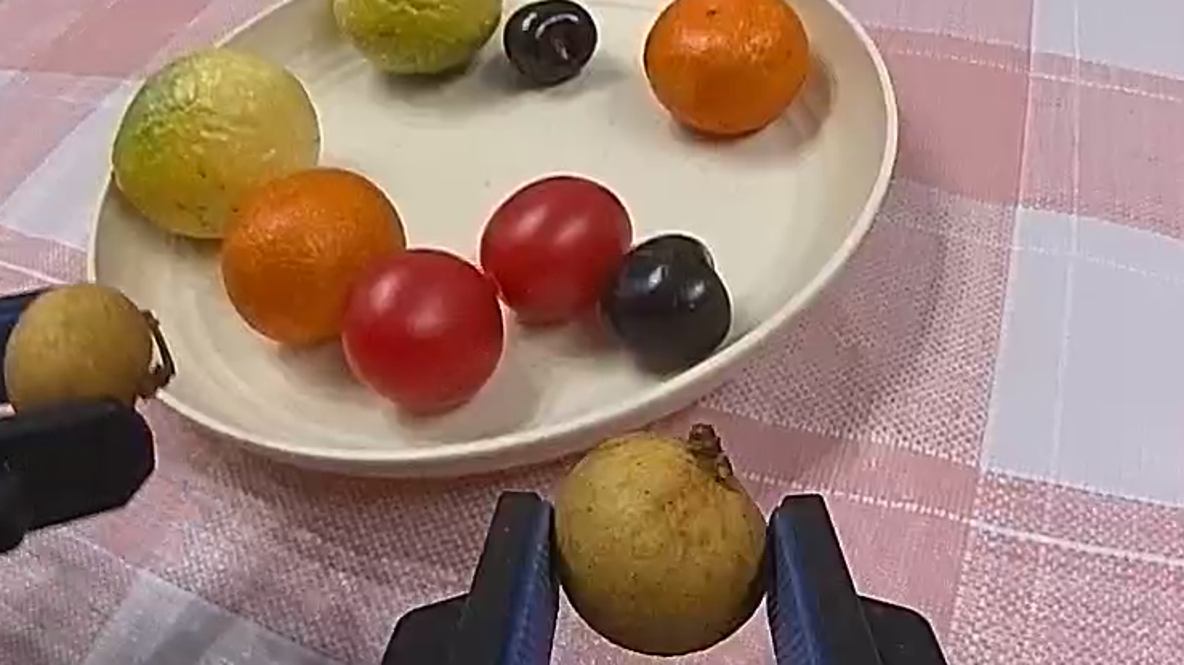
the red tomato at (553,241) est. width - 2.7 centimeters
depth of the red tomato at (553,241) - 19.2 centimeters
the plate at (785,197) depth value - 22.9 centimeters
